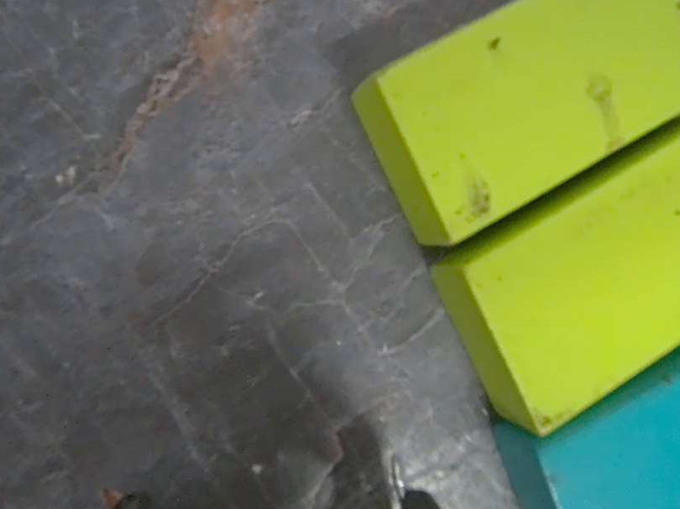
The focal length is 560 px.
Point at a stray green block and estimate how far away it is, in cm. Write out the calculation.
Position in the image: (489, 116)
Opposite edges: (501, 7), (585, 169)
Size in pixels = √((585 − 501)² + (169 − 7)²) = 182 px
Real size ≈ 2.9 cm
Distance from the camera = focal length × real size ÷ size in pixels = 560 × 2.9 ÷ 182 = 8.9 cm
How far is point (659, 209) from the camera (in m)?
0.10
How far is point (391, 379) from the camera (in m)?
0.10
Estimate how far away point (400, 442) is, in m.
0.10
